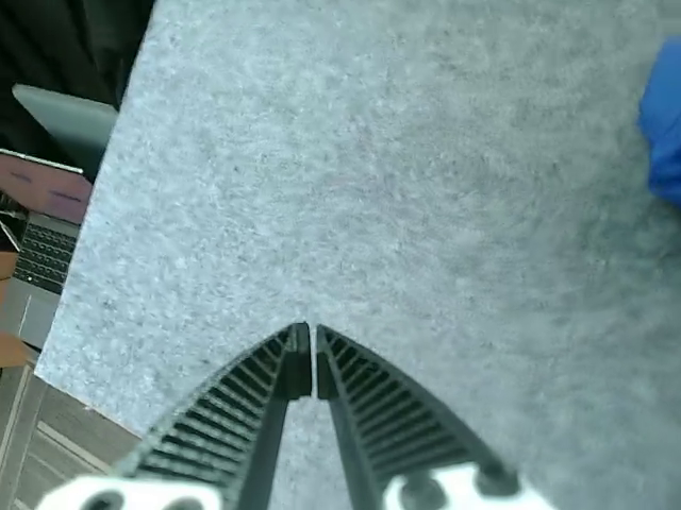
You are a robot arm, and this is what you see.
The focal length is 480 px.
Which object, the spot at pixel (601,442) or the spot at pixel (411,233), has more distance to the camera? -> the spot at pixel (411,233)
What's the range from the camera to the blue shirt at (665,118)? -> 23.9 cm
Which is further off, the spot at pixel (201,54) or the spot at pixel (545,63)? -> the spot at pixel (201,54)
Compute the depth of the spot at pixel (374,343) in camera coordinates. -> 31.3 cm
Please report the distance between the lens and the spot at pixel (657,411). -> 25.3 cm
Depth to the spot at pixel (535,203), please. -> 28.5 cm
